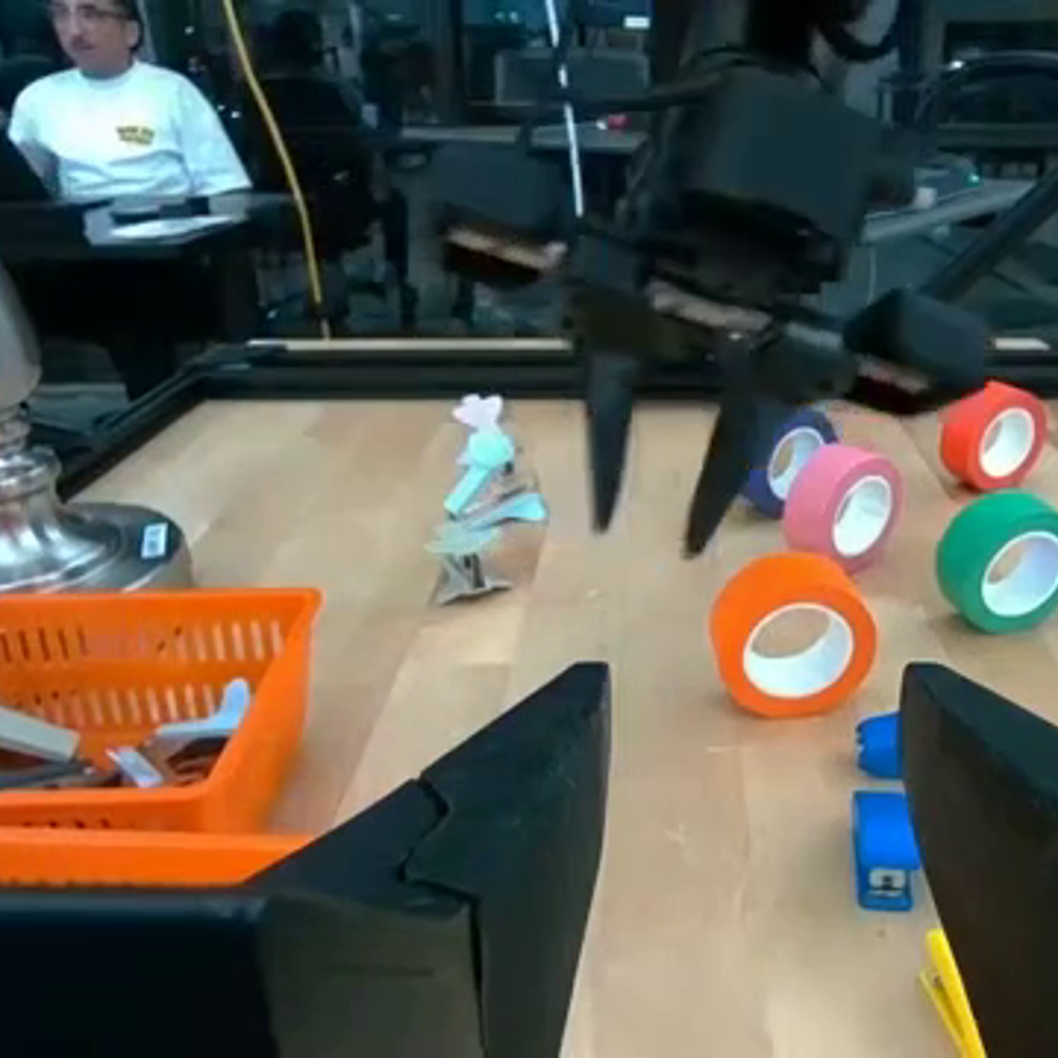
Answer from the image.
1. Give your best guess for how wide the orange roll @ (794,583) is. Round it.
0.06m
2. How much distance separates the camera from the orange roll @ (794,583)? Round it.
0.36m
